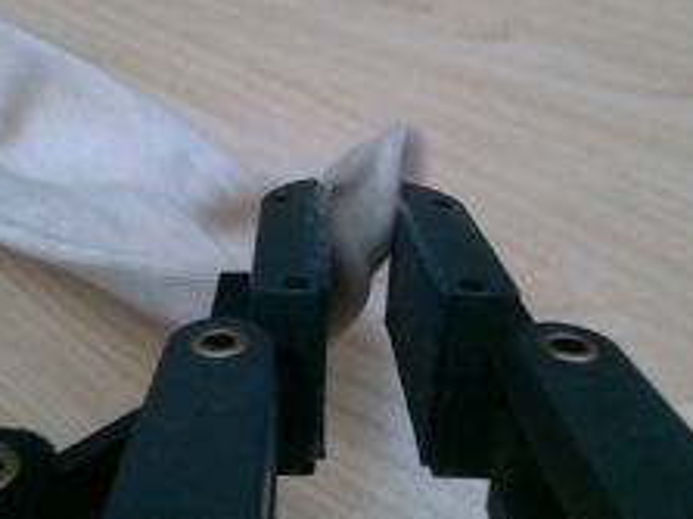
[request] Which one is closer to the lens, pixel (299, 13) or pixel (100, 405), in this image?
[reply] pixel (100, 405)
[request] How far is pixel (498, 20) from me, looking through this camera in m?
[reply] 0.252 metres
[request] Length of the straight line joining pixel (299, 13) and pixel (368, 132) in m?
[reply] 0.072 metres
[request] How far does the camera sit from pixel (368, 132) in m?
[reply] 0.213 metres
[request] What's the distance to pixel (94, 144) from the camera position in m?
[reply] 0.170 metres
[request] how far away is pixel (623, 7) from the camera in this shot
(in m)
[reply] 0.256 metres
